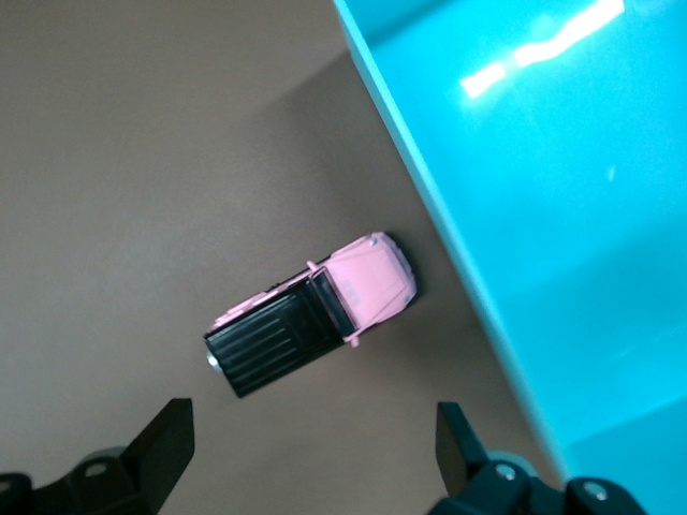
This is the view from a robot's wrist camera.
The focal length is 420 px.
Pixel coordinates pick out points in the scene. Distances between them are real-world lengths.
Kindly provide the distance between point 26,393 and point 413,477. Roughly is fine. Around 28 cm
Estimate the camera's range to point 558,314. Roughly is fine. Around 27 cm
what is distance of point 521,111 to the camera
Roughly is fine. Around 26 cm
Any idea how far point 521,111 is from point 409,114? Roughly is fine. Around 7 cm
